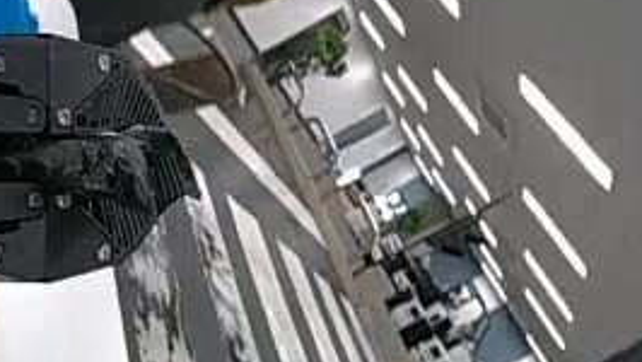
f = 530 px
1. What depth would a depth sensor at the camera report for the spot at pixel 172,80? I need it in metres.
1.80
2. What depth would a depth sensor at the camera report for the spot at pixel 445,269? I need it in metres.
10.16
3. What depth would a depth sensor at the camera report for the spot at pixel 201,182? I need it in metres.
3.63
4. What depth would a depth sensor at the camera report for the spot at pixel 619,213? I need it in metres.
4.35
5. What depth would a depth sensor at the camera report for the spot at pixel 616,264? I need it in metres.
5.00
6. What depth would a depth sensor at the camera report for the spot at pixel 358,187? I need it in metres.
9.08
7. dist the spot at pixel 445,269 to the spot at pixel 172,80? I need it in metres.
9.09
